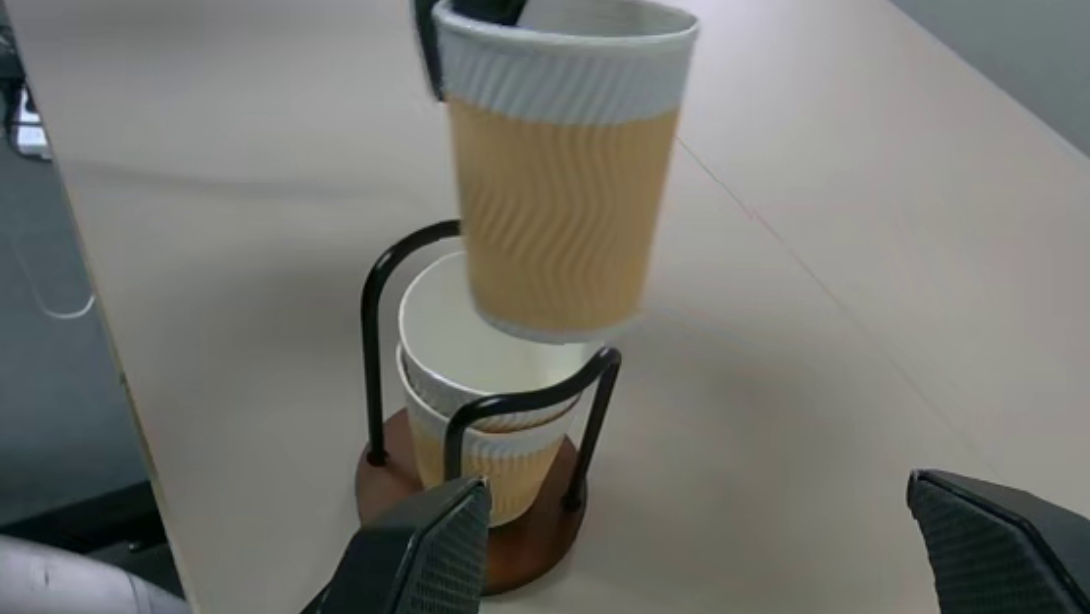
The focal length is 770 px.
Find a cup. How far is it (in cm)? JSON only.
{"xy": [563, 99], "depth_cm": 19.0}
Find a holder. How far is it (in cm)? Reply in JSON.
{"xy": [524, 548], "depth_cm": 34.7}
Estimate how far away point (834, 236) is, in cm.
55.6
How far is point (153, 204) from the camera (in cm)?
43.8
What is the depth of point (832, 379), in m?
0.468
